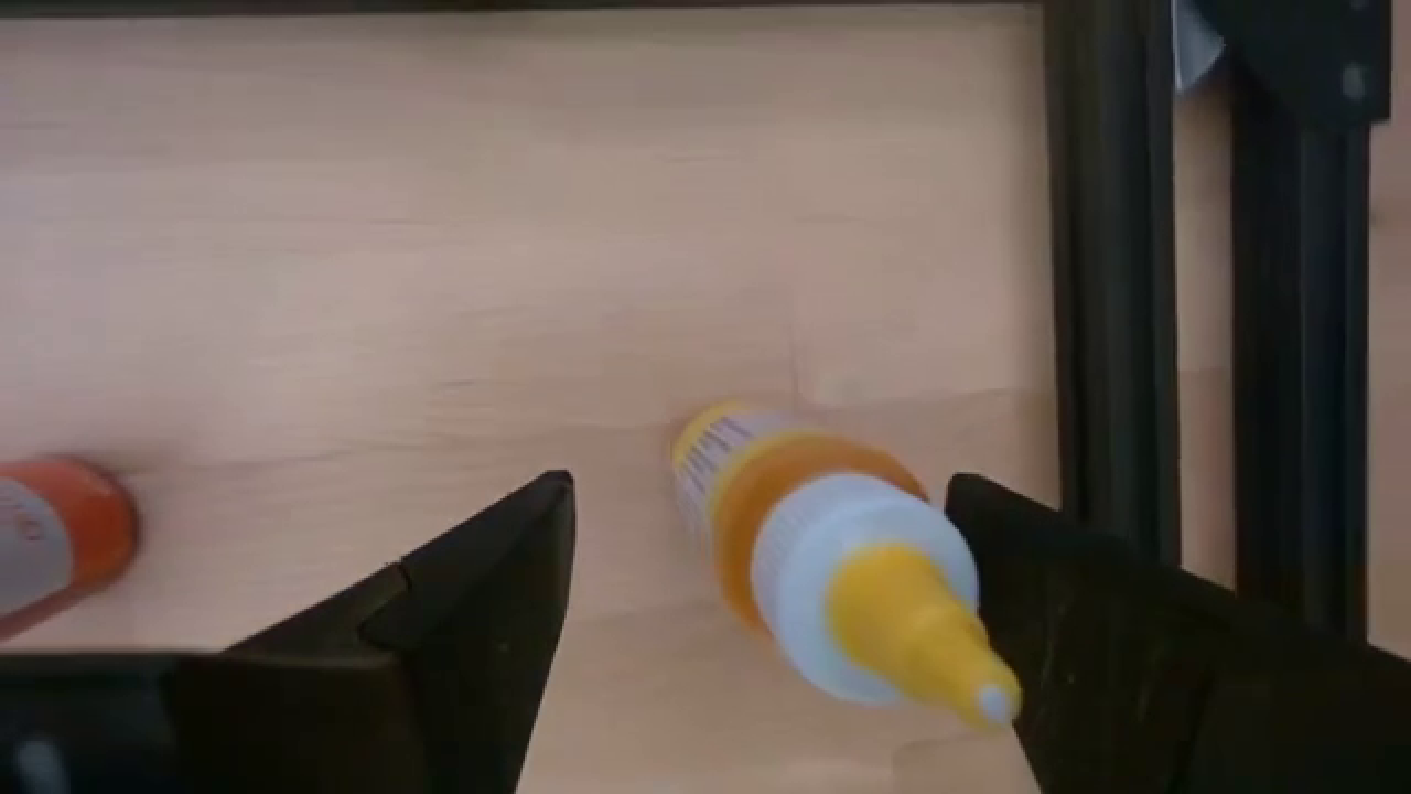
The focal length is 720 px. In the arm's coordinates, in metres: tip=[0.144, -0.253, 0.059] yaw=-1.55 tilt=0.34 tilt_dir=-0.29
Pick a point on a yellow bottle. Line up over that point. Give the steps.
Yellow bottle: at (827, 554)
Spot straight below the gripper: (773, 520)
Error right in the picture ≈ 0.002 m
Error up in the picture ≈ 0.001 m
Picture right, in the arm's axes = (cos(yaw), sin(yaw)) = (cos(-1.55), sin(-1.55)) = (0.021, -1.000)
Picture up, in the arm's axes = (-sin(yaw), cos(yaw)) = (1.000, 0.021)
Move = error right × picture right + error up × picture up = 0.002 × (0.021, -1.000) + 0.001 × (1.000, 0.021) = (0.001, -0.002) m
Goal = tip + move = (0.144, -0.253) + (0.001, -0.002) = (0.145, -0.255) m
Length of the move = √(0.001² + (-0.002)²) = 0.002 m
Lined up before moving (within 0.02 m)? 0.002 < 0.02, so yes
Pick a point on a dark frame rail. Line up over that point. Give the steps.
Dark frame rail: at (1103, 290)
Spot straight below the gripper: (773, 520)
Error right in the picture ≈ 0.099 m
Error up in the picture ≈ 0.044 m
Picture right, in the arm's axes = (cos(yaw), sin(yaw)) = (cos(-1.55), sin(-1.55)) = (0.021, -1.000)
Picture up, in the arm's axes = (-sin(yaw), cos(yaw)) = (1.000, 0.021)
Move = error right × picture right + error up × picture up = 0.099 × (0.021, -1.000) + 0.044 × (1.000, 0.021) = (0.046, -0.098) m
Goal = tip + move = (0.144, -0.253) + (0.046, -0.098) = (0.190, -0.351) m
Length of the move = √(0.046² + (-0.098)²) = 0.108 m
Lined up before moving (within 0.02 m)? 0.108 ≥ 0.02, so no
